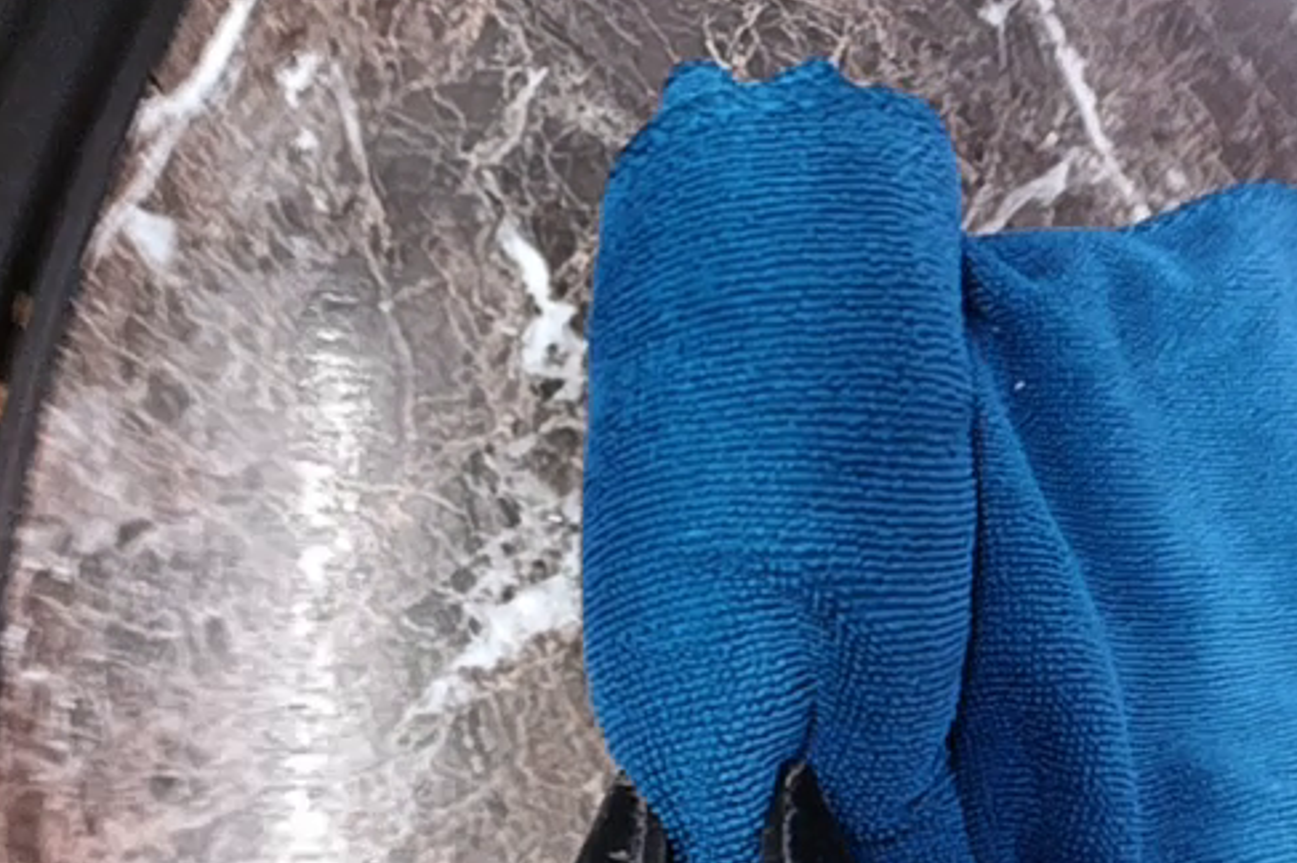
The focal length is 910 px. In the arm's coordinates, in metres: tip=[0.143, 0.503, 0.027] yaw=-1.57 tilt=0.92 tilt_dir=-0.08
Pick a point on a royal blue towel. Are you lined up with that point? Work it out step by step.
Royal blue towel: pixel (1143, 558)
Where the gripper would land if it went straight down: (697, 803)
Gap right in the picture ≈ 0.061 m
Gap up in the picture ≈ 0.029 m
Picture right, in the arm's axes = (cos(yaw), sin(yaw)) = (cos(-1.57), sin(-1.57)) = (0.001, -1.000)
Picture up, in the arm's axes = (-sin(yaw), cos(yaw)) = (1.000, 0.001)
Move = gap right × picture right + gap up × picture up = 0.061 × (0.001, -1.000) + 0.029 × (1.000, 0.001) = (0.029, -0.061) m
Target = tip + move = (0.143, 0.503) + (0.029, -0.061) = (0.172, 0.442) m
Distance to move = √(0.029² + (-0.061)²) = 0.068 m
Lined up (within 0.02 m)? 0.068 ≥ 0.02, so no
